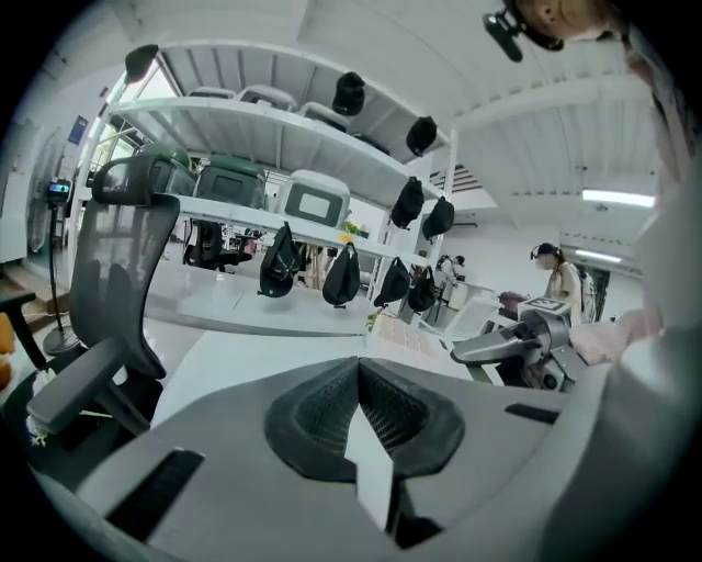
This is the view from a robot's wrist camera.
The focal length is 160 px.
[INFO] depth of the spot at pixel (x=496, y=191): 2.166 m
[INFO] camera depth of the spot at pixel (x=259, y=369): 0.322 m
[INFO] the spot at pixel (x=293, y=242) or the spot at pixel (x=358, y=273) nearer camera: the spot at pixel (x=293, y=242)
